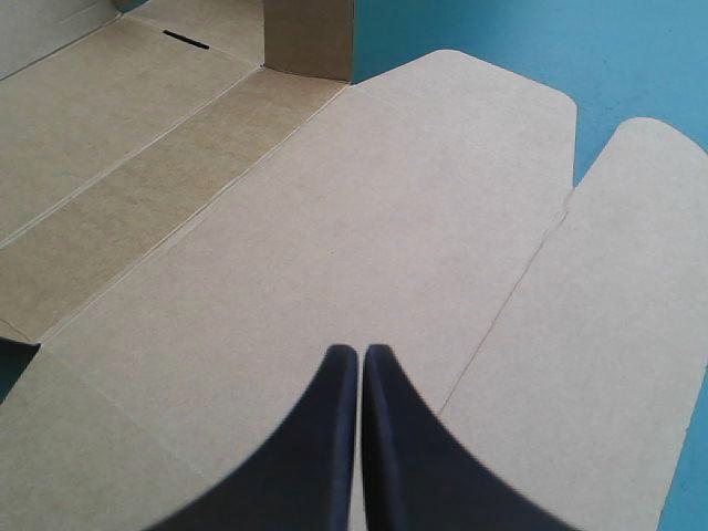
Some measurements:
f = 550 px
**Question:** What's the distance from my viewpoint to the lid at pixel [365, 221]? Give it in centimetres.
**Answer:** 34.7cm.

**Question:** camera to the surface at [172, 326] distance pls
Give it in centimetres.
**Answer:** 29.7cm.

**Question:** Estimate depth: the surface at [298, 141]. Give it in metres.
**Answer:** 0.401m.

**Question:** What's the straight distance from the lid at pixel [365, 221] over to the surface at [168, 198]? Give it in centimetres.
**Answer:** 13.2cm.

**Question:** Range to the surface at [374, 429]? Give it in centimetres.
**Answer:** 8.7cm.

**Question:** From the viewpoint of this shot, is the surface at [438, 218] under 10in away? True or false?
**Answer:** False.

